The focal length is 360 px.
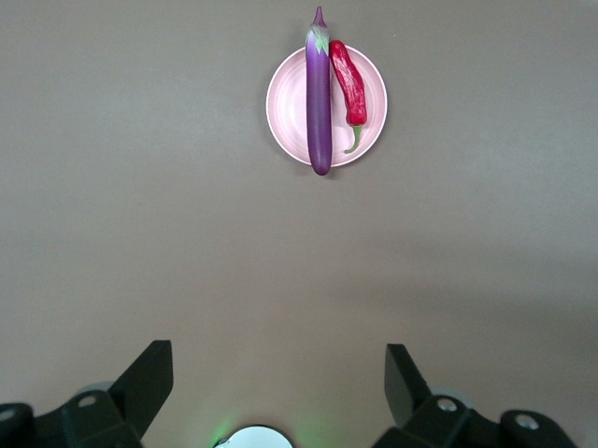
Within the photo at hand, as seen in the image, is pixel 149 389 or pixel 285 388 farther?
pixel 285 388

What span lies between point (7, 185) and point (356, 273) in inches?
25.94

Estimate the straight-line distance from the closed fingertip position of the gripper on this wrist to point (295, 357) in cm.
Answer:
55.8

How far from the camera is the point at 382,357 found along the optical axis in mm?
684

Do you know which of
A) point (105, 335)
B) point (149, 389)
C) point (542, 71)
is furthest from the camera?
point (105, 335)

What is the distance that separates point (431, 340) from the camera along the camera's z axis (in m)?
0.674

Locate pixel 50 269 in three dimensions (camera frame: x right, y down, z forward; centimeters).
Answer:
(-47.6, 7.8, 68.1)

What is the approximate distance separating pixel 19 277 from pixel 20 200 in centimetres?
15.0

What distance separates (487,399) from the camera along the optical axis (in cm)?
68.8

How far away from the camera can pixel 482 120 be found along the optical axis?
61.0 centimetres

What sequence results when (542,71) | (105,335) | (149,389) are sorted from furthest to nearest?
1. (105,335)
2. (542,71)
3. (149,389)

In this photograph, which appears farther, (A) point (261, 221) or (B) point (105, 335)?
(B) point (105, 335)

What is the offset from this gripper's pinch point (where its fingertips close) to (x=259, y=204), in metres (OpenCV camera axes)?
(-0.066, -0.104, 0.483)

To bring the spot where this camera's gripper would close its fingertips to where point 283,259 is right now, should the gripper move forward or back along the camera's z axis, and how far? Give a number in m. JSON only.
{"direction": "forward", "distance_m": 0.496}

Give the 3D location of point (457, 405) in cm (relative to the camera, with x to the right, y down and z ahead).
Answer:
(4.5, 5.1, 10.3)

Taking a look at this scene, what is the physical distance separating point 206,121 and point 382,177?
0.321 metres

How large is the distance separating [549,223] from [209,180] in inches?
23.84

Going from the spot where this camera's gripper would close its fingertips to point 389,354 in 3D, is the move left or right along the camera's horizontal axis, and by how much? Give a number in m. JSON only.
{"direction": "right", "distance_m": 0.045}

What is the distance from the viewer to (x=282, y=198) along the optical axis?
64.4cm

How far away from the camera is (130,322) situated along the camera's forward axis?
0.692 m

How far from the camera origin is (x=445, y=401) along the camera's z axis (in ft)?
0.345

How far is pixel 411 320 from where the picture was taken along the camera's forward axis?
67.0 centimetres

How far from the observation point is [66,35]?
61.3 cm

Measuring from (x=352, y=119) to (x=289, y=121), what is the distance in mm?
111

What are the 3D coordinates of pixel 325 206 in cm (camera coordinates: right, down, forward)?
(4.2, -3.8, 64.3)

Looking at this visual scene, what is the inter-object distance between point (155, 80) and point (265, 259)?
0.366 meters

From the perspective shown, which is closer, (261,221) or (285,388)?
(261,221)
